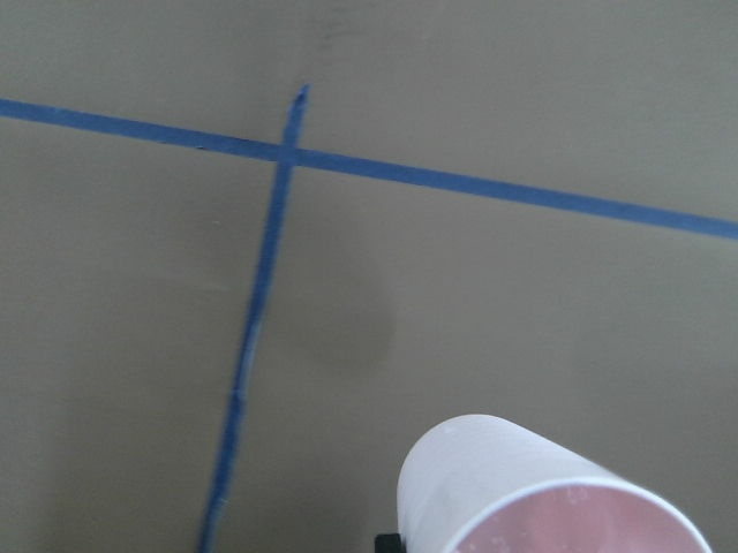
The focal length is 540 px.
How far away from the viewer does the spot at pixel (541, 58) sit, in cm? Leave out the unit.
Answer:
31.3
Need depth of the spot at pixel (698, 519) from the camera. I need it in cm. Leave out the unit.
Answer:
30.6
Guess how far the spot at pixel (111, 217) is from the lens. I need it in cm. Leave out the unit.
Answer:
30.5
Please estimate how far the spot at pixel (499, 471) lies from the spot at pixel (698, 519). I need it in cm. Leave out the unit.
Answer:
21.5
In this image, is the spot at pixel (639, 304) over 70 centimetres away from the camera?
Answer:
No
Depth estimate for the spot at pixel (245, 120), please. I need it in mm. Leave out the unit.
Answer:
308
